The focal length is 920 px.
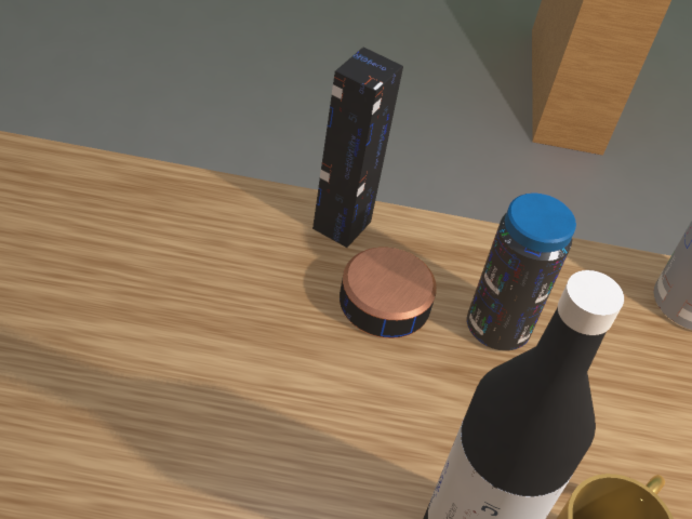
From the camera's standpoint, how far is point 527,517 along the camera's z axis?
58.9 centimetres

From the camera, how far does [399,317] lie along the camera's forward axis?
2.626 feet

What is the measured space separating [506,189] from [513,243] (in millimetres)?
1308

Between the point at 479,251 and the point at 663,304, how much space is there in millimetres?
180

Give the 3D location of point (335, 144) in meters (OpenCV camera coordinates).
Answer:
(-0.009, -0.101, 0.813)

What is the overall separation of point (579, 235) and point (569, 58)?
37.5 cm

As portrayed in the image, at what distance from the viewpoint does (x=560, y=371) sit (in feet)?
1.67

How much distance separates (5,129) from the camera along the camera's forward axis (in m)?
1.95

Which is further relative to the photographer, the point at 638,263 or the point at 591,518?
the point at 638,263

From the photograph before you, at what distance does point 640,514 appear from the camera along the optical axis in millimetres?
672

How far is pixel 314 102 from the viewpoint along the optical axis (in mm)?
2139

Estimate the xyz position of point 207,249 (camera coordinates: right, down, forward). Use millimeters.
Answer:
(-131, -10, 868)

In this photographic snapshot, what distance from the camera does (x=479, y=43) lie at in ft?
7.81

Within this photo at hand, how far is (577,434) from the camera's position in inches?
21.15

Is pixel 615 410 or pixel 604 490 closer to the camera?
pixel 604 490

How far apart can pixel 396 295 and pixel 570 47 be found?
1.30m

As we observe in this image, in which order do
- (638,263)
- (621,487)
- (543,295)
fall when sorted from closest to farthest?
(621,487)
(543,295)
(638,263)

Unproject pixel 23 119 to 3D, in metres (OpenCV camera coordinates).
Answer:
(-0.691, -0.300, 1.978)

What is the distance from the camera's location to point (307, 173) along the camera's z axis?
1976mm

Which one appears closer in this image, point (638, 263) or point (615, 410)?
point (615, 410)

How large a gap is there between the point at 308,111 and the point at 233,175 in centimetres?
120.2

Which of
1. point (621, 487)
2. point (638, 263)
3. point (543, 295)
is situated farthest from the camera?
point (638, 263)

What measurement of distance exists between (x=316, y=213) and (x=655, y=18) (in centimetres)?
125.9
